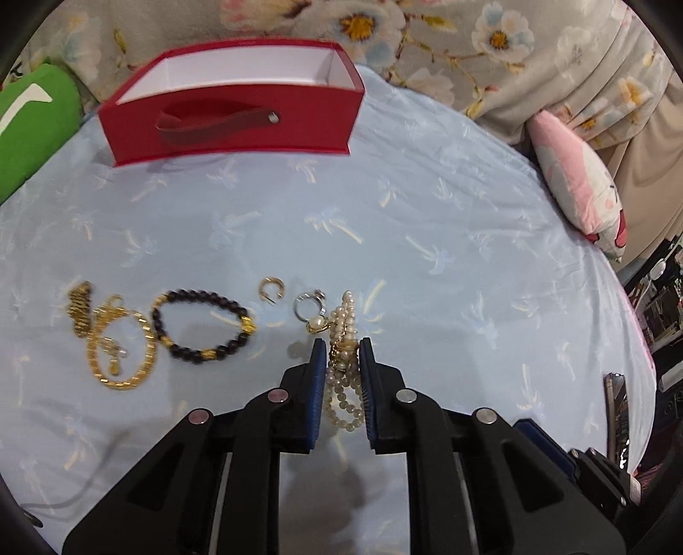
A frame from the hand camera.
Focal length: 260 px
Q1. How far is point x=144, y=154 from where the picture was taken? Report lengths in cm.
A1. 23.5

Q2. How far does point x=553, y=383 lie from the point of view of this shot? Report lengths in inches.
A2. 7.1

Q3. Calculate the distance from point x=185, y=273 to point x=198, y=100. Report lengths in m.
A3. 0.189

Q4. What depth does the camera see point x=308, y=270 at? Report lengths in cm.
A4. 19.8

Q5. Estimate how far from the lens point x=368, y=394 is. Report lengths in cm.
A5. 8.1

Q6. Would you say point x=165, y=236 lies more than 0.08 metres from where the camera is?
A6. Yep.

